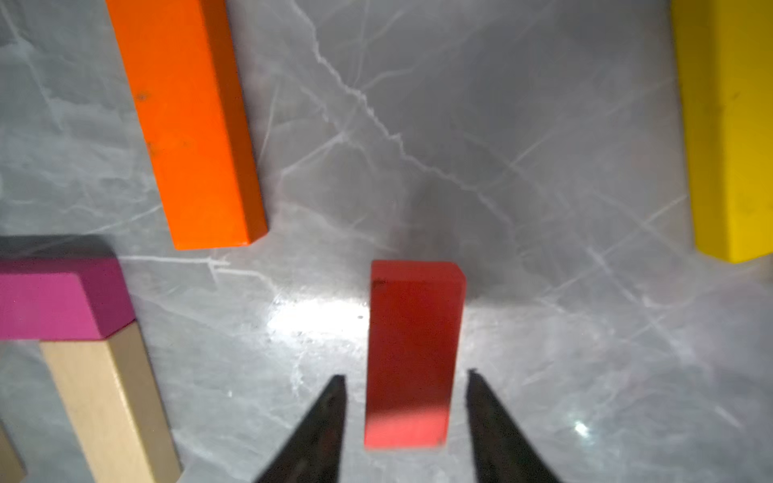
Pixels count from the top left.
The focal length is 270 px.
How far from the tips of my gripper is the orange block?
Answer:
0.112 m.
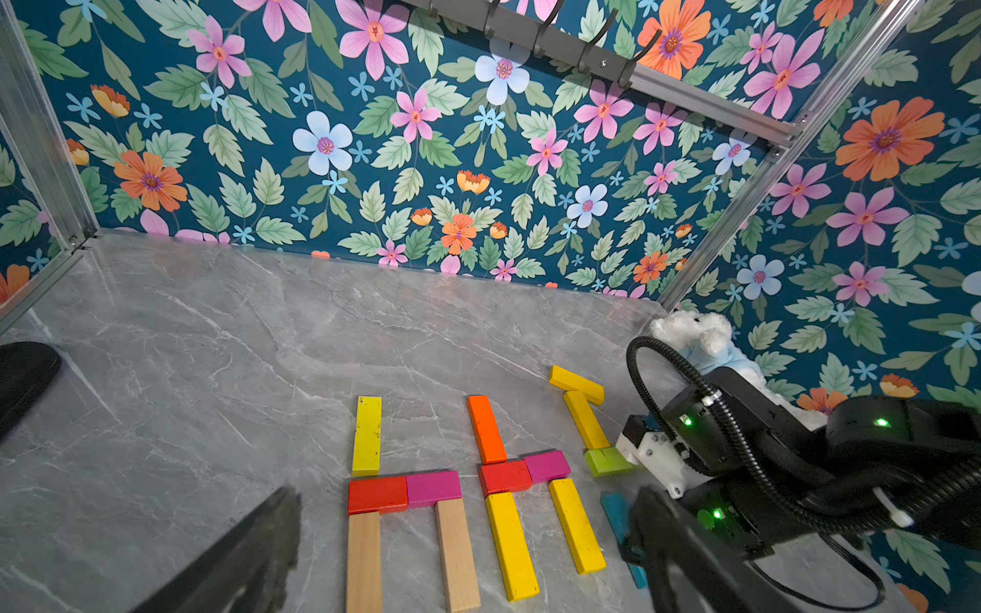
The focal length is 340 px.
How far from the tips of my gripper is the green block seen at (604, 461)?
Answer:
0.440 m.
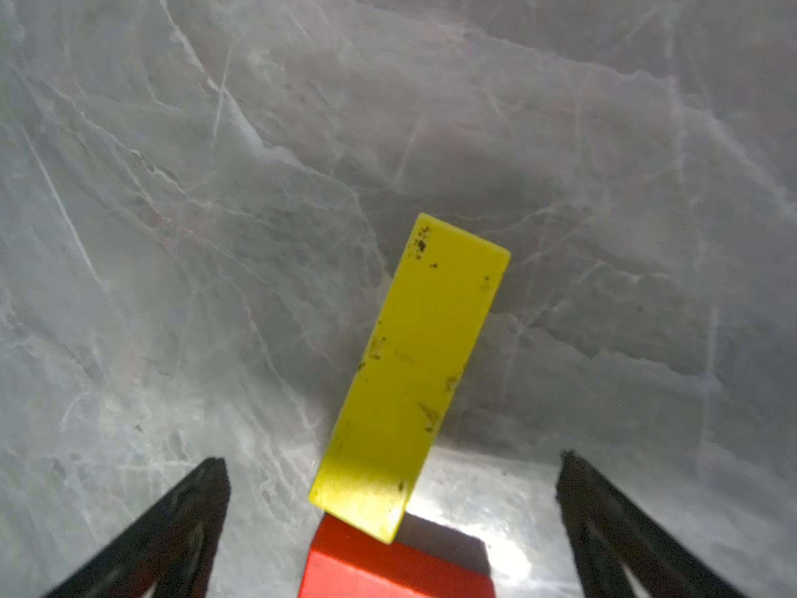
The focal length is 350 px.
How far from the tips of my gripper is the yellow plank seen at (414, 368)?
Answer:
0.030 m.
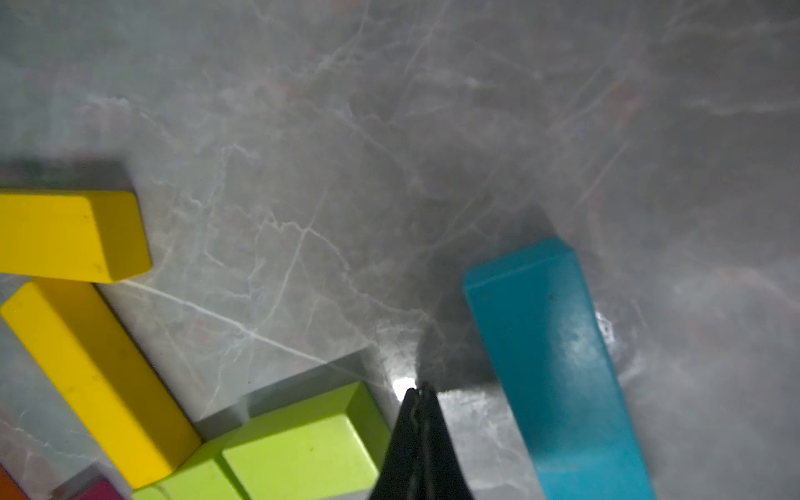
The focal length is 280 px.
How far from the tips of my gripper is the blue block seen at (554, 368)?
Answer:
0.047 m.
